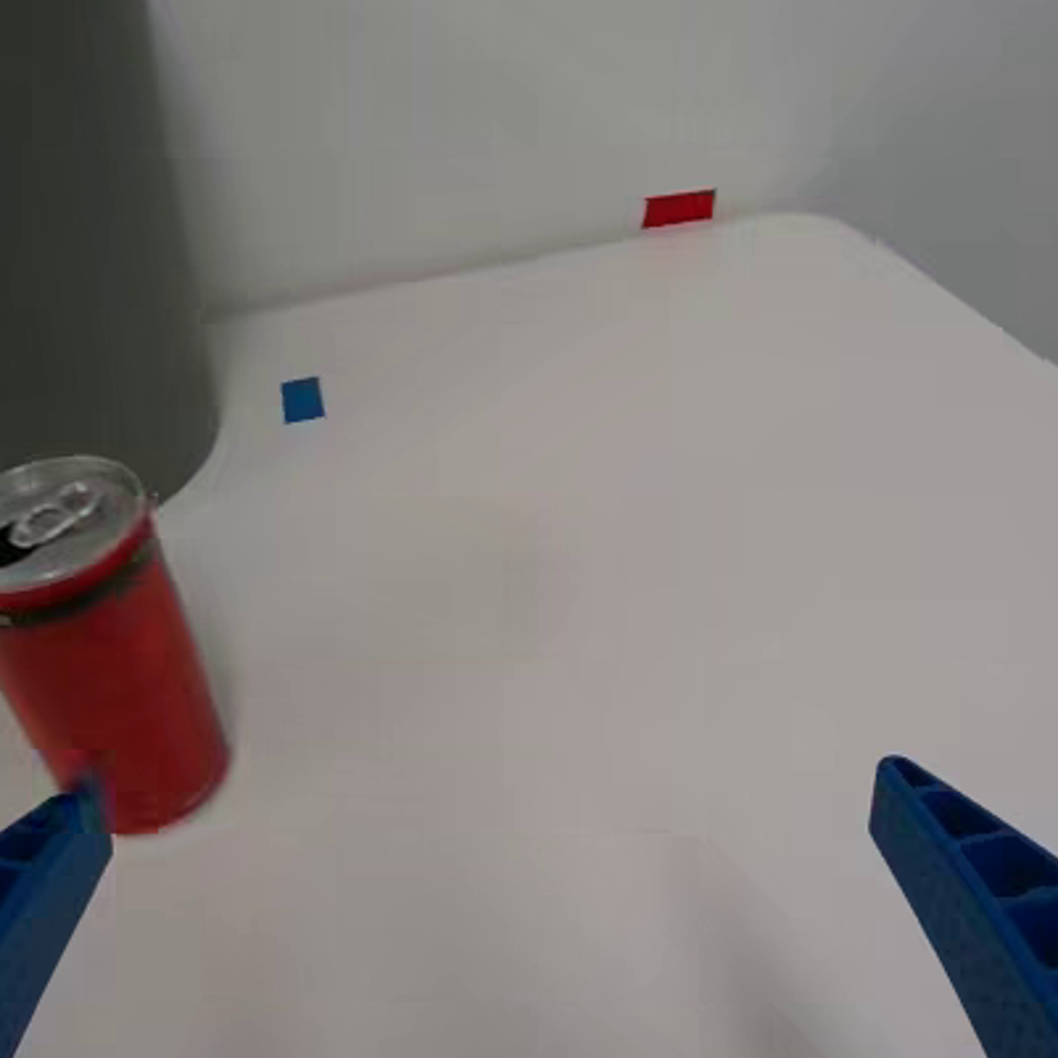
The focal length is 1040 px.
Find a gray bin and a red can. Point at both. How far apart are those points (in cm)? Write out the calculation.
Gray bin: pixel (9, 183), depth ≈ 33.6 cm
Red can: pixel (85, 655), depth ≈ 26.1 cm
Gap across the image ≈ 15.3 cm
Depth gap = 33.6 - 26.1 = 7.5 cm
Total distance = sqrt(gap across the image^2 + depth gap^2) = sqrt(15.3^2 + 7.5^2) = 17.0 cm
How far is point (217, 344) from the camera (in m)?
0.55
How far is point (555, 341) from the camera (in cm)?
52.5
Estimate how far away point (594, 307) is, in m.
0.55
